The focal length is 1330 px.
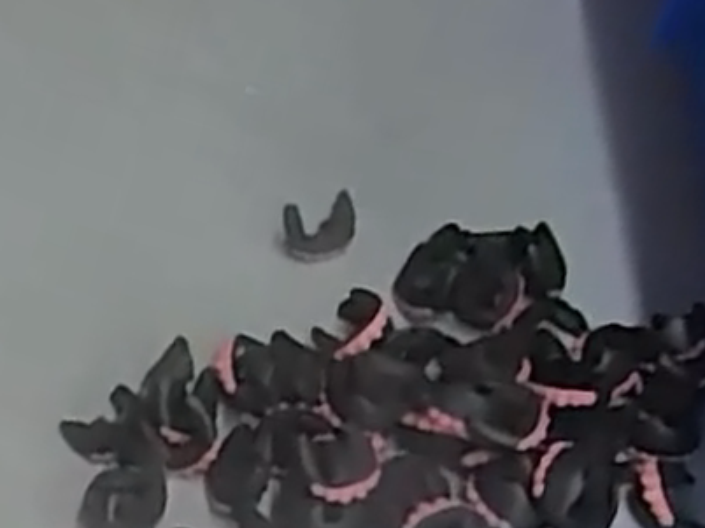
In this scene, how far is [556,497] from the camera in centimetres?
23.7

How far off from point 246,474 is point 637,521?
7.4 cm

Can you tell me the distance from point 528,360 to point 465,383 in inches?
0.75

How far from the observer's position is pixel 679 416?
0.260m

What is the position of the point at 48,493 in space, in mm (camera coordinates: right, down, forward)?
(-57, 43, 243)

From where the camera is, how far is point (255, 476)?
0.785 ft

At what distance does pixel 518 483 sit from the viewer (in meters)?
0.241

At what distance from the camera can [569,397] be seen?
0.836 feet

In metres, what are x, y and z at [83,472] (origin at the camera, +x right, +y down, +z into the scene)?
(-0.051, 0.039, 0.247)

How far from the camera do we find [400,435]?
9.87 inches

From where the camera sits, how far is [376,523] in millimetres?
238

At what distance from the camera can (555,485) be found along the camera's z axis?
0.238 m

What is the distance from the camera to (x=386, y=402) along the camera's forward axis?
0.246 meters

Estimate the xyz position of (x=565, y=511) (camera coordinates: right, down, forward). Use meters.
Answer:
(0.038, 0.044, 0.237)
